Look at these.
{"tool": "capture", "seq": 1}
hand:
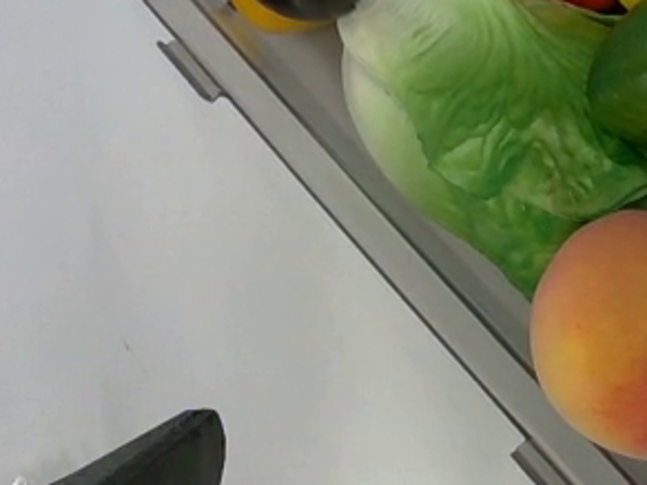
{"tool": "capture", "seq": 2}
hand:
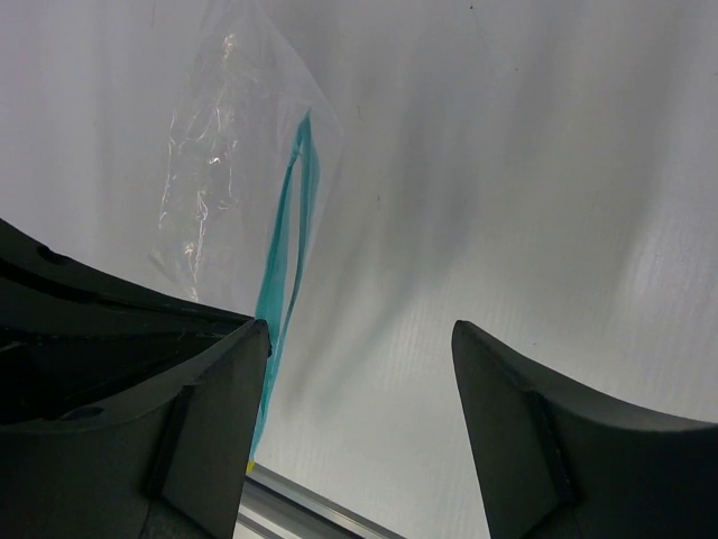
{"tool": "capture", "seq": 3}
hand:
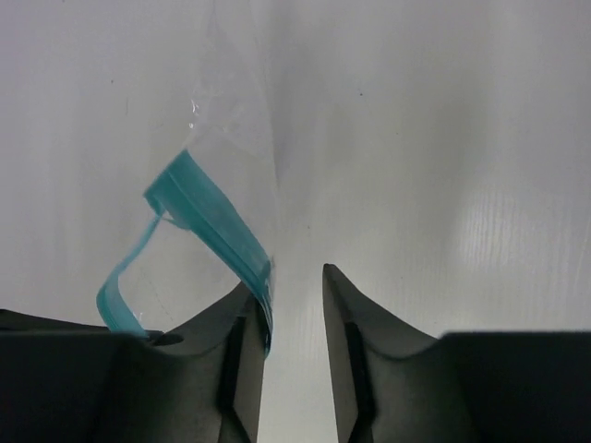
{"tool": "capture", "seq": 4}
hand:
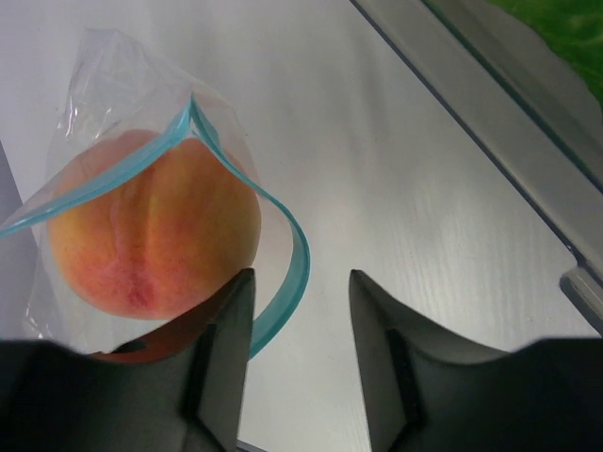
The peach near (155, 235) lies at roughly 14 centimetres from the camera.
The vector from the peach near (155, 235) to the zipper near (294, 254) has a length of 15 centimetres.
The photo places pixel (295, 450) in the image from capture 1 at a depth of 41 centimetres.
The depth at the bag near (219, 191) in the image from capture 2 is 31 centimetres.
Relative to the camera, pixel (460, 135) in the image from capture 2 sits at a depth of 23 centimetres.
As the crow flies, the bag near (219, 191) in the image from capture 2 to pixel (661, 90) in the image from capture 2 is 26 centimetres.
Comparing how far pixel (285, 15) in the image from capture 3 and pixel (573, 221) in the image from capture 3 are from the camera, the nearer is pixel (573, 221) in the image from capture 3.
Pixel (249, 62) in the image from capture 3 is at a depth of 29 centimetres.
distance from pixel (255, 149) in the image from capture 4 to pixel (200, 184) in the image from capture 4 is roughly 15 centimetres
